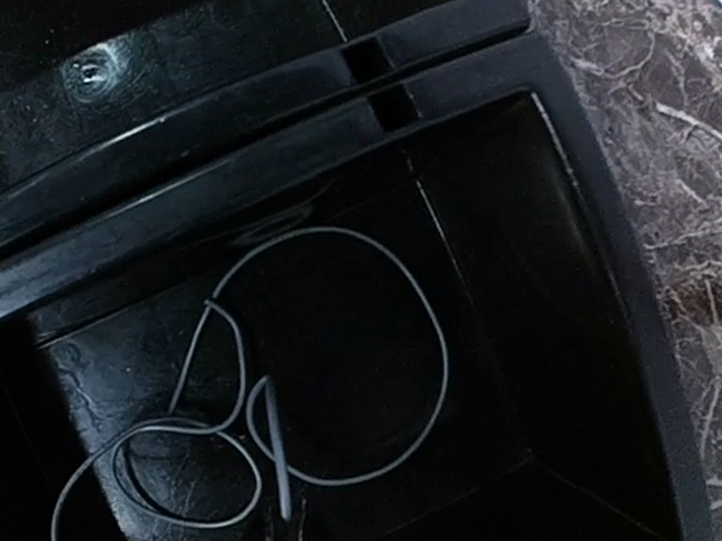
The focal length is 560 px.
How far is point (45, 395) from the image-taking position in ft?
0.490

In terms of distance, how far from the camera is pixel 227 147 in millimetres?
85

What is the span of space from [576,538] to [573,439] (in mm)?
26

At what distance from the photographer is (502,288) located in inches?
5.83

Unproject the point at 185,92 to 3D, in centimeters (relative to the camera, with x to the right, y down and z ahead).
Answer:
(-5.3, -5.4, 15.9)

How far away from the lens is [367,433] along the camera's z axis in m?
0.166

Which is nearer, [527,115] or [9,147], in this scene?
[527,115]

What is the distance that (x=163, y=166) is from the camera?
83 millimetres

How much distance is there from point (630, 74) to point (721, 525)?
7.36 inches

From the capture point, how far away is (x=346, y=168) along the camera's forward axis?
91 millimetres

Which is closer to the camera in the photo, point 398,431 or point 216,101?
point 216,101

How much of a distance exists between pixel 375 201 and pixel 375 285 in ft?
0.082

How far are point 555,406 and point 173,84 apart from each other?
14.4 centimetres

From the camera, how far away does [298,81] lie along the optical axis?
87mm

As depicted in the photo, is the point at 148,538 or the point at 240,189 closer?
the point at 240,189

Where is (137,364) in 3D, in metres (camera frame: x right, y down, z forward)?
(-0.065, 0.028, 0.155)

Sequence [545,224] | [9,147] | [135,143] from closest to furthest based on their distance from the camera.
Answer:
[135,143] < [545,224] < [9,147]

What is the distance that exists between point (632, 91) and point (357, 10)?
111 millimetres

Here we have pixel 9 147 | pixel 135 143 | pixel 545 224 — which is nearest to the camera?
pixel 135 143

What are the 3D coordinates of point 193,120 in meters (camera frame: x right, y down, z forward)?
(-0.026, -0.024, 0.084)

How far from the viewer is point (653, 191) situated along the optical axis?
188 millimetres

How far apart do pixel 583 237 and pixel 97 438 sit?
0.143m

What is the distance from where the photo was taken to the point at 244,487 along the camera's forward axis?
16.0 centimetres
